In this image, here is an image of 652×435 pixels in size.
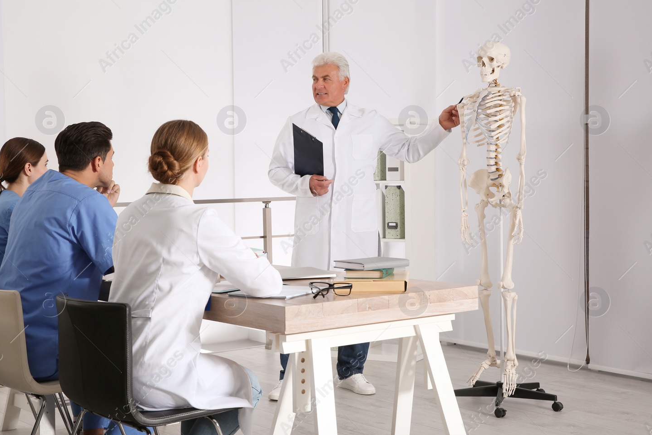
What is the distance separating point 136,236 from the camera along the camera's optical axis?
1.79 m

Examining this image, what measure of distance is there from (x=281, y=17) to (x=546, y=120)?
6.96 feet

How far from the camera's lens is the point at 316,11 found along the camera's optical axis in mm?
5119

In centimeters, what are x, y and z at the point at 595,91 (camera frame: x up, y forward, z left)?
(73, 393, -155)

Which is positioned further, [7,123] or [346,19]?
[346,19]

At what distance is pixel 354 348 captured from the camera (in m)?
3.57

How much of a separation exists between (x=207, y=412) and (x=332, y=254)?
1767 millimetres

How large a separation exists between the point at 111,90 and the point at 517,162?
2690 millimetres

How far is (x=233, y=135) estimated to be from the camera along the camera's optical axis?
5007mm

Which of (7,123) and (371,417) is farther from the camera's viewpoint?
(7,123)

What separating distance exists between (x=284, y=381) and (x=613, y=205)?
2448 mm

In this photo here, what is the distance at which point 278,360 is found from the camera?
4374mm

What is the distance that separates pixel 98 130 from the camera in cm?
248

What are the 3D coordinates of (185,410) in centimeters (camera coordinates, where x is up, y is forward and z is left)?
(-50, 178, 37)

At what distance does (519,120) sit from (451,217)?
2.68ft

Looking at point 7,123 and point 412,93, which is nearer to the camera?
point 7,123

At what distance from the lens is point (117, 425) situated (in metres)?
2.23

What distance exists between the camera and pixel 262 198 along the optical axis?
4.89m

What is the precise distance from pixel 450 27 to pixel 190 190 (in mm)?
3375

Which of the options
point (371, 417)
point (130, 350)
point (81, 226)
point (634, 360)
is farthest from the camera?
point (634, 360)

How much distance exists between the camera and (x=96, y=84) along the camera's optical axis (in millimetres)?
4353

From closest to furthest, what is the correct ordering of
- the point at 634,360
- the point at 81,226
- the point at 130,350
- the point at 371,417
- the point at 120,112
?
1. the point at 130,350
2. the point at 81,226
3. the point at 371,417
4. the point at 634,360
5. the point at 120,112

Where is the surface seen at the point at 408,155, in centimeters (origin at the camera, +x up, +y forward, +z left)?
(32, 356, -43)
